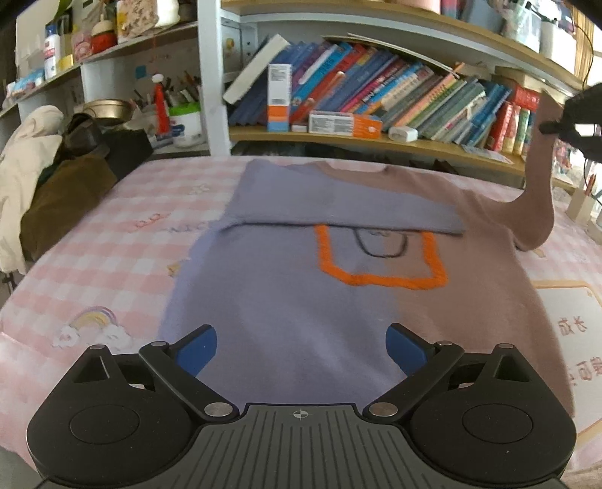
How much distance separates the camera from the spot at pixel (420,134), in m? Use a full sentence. Relative to the camera, the spot at pixel (420,134) sits at a depth of 0.536m.
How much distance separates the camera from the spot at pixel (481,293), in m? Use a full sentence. Relative to the camera, the spot at pixel (481,293) sits at a depth of 0.241m.
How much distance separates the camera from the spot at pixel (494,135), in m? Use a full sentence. Relative to the camera, the spot at pixel (494,135) sits at a depth of 0.505m.
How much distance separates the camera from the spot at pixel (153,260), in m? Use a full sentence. Relative to the camera, the spot at pixel (153,260) sits at a depth of 0.283m.
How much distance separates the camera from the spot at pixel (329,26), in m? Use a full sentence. Relative to the camera, the spot at pixel (329,26) sits at a depth of 0.532m.
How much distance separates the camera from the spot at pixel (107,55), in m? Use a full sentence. Relative to the camera, the spot at pixel (107,55) sits at a depth of 0.454m.
